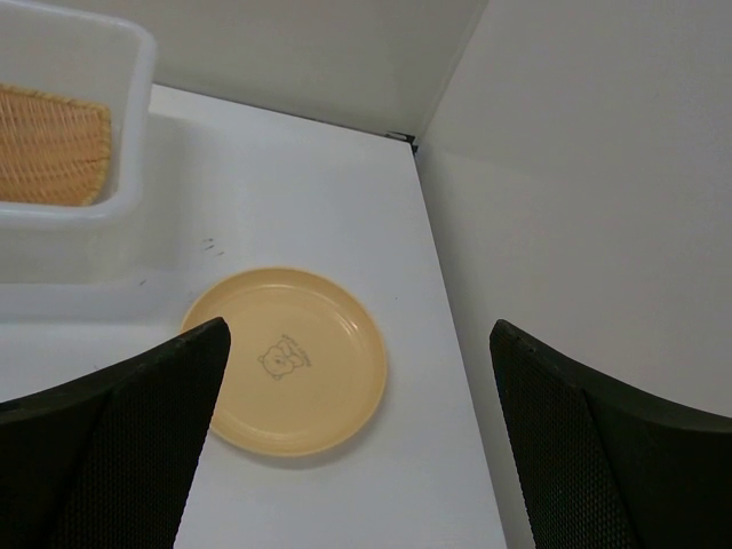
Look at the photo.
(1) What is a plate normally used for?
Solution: Serving food
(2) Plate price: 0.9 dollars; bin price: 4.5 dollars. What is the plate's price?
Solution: 0.9 dollars
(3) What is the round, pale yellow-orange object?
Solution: It is a plate with a small cartoon bear drawing on it.
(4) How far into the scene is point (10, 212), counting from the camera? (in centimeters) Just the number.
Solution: 30.5
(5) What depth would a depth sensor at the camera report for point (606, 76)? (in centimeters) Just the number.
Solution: 39.9
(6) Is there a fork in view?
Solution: No, there isn't.
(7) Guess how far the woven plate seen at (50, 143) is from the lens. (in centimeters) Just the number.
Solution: 46.2
